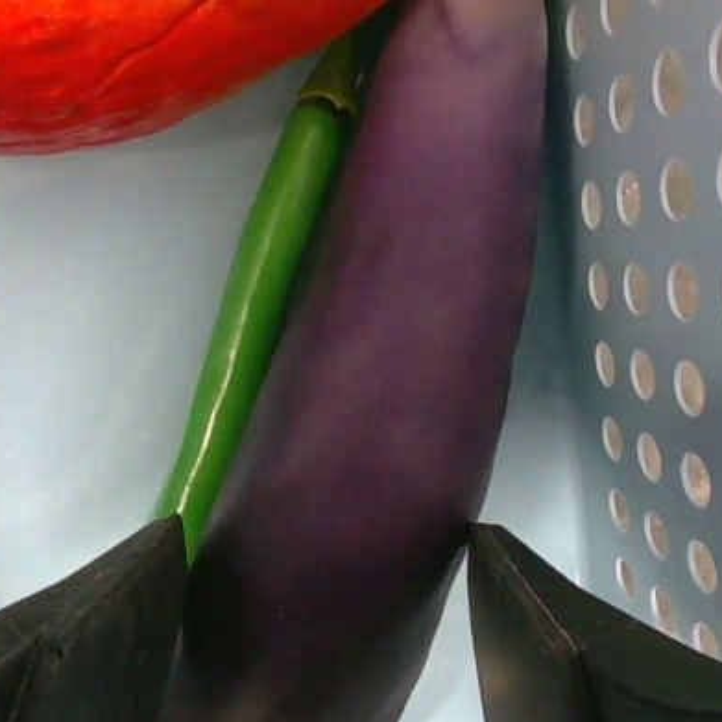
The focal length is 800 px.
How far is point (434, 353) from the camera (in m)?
0.134
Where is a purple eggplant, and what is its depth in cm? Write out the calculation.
Location: (353, 493)
Endpoints: (257, 402), (486, 485)
Size in pixels = sqrt((486 - 257)^2 + (485 - 402)^2) = 244 px
Physical size: about 4.3 cm
Distance from the camera = focal length * physical size / size in pixels = 800 * 4.3 / 244 = 14.1 cm
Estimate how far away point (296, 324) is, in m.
0.143
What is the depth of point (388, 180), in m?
0.135
